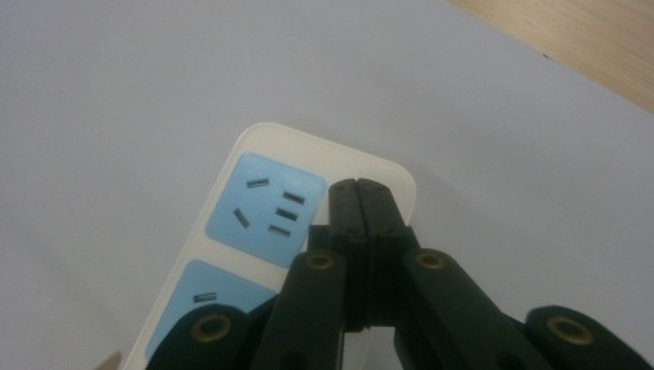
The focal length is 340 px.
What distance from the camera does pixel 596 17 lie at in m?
0.19

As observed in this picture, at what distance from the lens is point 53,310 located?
0.447 ft

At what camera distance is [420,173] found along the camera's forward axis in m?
0.15

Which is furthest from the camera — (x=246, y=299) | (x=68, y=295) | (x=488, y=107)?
(x=488, y=107)

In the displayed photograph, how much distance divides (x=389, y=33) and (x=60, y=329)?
200mm

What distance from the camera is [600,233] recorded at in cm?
14.2

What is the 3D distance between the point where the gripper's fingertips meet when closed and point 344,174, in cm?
1.6

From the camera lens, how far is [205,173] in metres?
0.15

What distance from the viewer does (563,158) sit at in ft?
0.50

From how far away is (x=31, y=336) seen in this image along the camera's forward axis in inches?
5.25

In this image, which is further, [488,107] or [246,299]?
[488,107]

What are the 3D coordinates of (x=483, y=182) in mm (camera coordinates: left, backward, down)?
(-71, -149, -1)

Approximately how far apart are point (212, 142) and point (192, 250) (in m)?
0.06

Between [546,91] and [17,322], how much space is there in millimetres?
255

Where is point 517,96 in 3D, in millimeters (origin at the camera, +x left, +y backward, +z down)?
(-93, -162, -44)

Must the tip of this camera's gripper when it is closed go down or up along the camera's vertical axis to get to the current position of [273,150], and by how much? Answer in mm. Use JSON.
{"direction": "up", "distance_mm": 22}

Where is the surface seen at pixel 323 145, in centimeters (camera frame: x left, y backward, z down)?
(0.1, -12.6, -1.5)

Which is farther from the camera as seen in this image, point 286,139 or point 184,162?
point 184,162

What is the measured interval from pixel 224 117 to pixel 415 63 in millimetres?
99

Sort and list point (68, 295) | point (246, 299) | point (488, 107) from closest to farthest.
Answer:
point (246, 299), point (68, 295), point (488, 107)

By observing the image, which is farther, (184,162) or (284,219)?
(184,162)

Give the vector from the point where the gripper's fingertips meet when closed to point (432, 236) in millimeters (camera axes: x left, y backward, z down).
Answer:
(-37, -30, 13)

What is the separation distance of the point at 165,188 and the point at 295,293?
11.2cm

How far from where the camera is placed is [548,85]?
0.16m

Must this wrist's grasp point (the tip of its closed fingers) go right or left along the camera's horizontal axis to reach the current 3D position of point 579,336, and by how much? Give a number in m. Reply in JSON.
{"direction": "right", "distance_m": 0.032}

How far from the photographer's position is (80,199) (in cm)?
15.0

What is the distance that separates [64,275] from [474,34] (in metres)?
0.22
